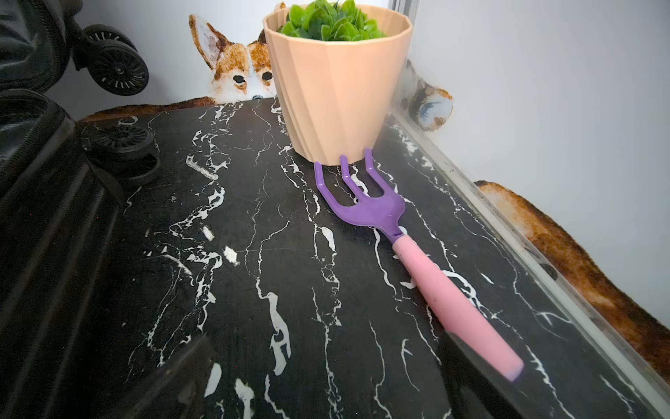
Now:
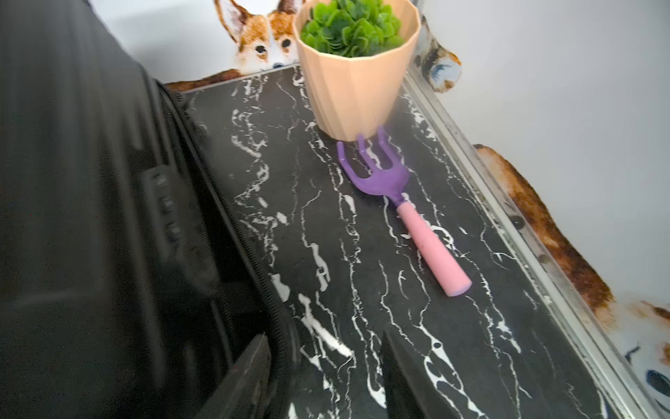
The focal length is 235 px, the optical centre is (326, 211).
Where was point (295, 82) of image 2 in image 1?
[273, 109]
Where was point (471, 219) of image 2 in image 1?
[495, 262]
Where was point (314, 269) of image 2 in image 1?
[268, 335]
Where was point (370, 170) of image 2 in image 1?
[356, 199]
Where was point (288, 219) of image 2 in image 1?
[239, 256]
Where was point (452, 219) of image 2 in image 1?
[469, 262]
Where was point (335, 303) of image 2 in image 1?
[297, 398]
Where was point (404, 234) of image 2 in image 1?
[405, 282]
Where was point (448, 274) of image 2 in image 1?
[485, 346]
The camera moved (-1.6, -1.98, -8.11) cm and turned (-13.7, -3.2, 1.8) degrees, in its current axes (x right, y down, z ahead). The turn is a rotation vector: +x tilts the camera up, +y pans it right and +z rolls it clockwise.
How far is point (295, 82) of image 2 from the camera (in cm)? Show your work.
Same point in image 1: (273, 109)
Lens distortion: small, but non-square pixels can throw off triangulation
Depth ≈ 40.5 cm
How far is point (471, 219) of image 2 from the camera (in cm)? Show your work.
Same point in image 1: (495, 262)
Lens distortion: small
With the camera's turn undone = (495, 262) rotated by (13.7, 3.2, -1.8) degrees = (513, 200)
Shift in x = 513 - 471 = 42 px
Pixels from centre = 513 - 326 = 187 px
Depth = (focal length · move right - pixels from centre · move ahead) / shift = (235 · (-1.6) - 187 · (-8.11)) / 42 = (-376 - (-1516.57)) / 42 = 1140.57 / 42 = 27.2 cm
